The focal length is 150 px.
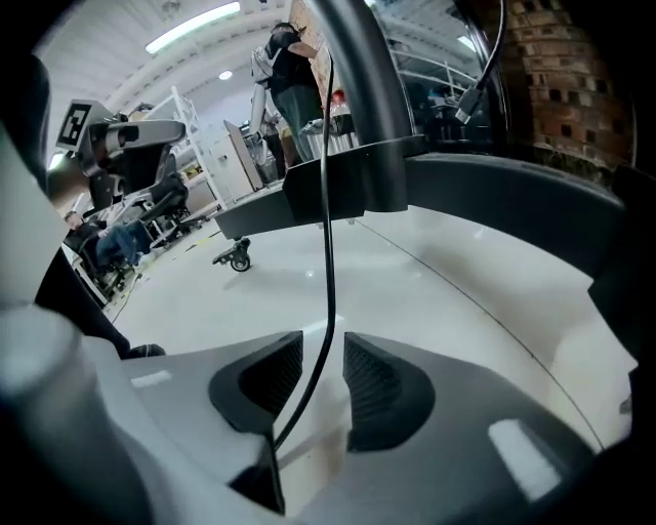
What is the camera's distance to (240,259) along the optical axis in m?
0.301

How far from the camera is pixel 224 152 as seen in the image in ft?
7.765

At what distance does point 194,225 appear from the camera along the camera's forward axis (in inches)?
54.33

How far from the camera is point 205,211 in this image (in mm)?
1730

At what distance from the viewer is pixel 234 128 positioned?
2262 millimetres

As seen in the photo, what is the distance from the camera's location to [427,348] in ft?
0.359

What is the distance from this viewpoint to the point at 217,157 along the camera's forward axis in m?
2.357

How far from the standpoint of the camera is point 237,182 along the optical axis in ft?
8.935

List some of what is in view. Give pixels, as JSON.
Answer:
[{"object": "cable", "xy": [329, 206]}]
